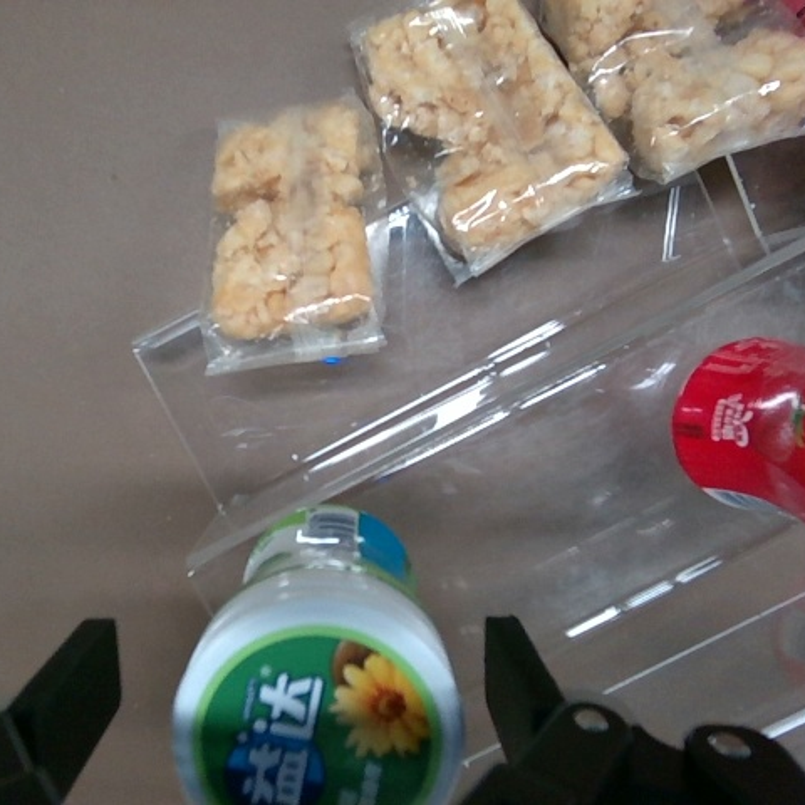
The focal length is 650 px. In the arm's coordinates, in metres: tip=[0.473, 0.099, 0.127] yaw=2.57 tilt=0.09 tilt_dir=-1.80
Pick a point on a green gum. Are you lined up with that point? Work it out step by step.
Green gum: at (319, 701)
Going straight down, the gripper lands at: (307, 625)
Error right in the picture ≈ 0.006 m
Error up in the picture ≈ 0.002 m
Picture right, in the arm's axes = (cos(yaw), sin(yaw)) = (cos(2.57), sin(2.57)) = (-0.841, 0.541)
Picture up, in the arm's axes = (-sin(yaw), cos(yaw)) = (-0.541, -0.841)
Move = error right * picture right + error up * picture up = 0.006 * (-0.841, 0.541) + 0.002 * (-0.541, -0.841) = (-0.006, 0.002) m
New position = tip + move = (0.473, 0.099) + (-0.006, 0.002) = (0.467, 0.101) m
Distance to move = sqrt((-0.006)^2 + 0.002^2) = 0.006 m
Lined up (within 0.02 m)? 0.006 < 0.02, so yes
